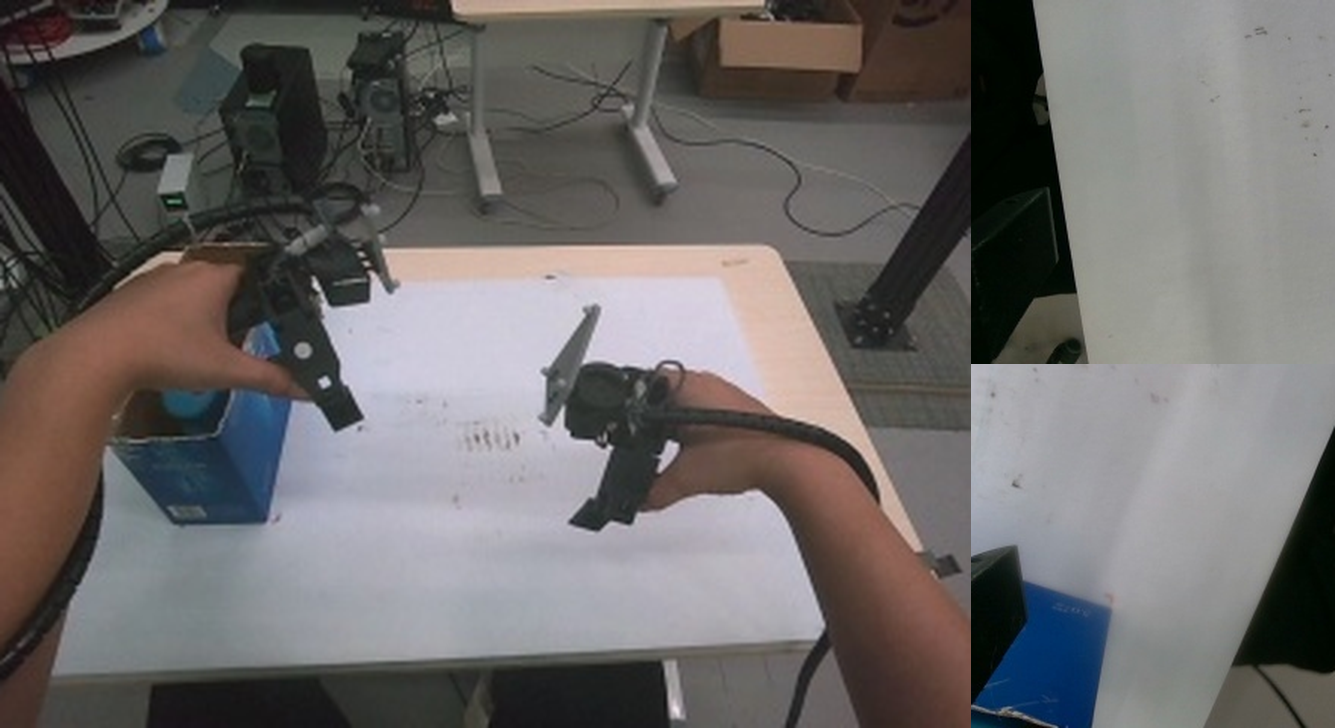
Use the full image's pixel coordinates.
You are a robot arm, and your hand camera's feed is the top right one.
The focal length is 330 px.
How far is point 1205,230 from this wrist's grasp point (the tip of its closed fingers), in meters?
0.13

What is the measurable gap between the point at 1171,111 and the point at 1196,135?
0.03 meters

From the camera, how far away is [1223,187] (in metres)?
0.24

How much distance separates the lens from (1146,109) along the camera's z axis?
0.24m

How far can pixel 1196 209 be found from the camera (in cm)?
24.0

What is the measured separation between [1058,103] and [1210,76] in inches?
4.52

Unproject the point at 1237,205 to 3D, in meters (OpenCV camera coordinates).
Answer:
(0.062, 0.017, 0.237)

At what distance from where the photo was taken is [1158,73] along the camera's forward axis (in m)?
0.24

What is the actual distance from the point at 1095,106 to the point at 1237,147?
109mm

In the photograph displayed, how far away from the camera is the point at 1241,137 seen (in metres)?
0.23

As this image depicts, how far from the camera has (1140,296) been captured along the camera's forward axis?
0.25 meters

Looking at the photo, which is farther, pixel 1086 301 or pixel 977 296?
pixel 1086 301

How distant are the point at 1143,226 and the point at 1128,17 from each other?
15.5cm

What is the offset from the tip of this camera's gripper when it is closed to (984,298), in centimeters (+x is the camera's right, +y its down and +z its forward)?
(-5.0, 1.7, -4.4)

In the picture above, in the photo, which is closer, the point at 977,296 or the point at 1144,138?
the point at 977,296

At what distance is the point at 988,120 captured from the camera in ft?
1.23

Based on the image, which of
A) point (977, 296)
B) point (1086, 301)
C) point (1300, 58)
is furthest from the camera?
point (1086, 301)

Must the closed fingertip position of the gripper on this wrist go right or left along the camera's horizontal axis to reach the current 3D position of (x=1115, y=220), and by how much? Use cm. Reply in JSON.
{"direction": "left", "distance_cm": 4.4}

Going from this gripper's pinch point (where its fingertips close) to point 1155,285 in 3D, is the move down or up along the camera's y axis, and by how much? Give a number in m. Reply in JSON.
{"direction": "down", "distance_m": 0.071}

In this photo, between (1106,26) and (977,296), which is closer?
(977,296)

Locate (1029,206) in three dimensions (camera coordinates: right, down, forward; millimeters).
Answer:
(-30, 6, 84)

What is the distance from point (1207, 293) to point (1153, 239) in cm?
5.6

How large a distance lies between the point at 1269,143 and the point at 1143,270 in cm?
13.1

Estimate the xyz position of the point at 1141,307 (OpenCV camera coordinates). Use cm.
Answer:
(-0.8, 9.3, 24.7)

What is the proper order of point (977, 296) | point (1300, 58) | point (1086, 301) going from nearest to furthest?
1. point (977, 296)
2. point (1300, 58)
3. point (1086, 301)

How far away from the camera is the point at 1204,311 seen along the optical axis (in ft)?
0.79

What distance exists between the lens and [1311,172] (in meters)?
0.23
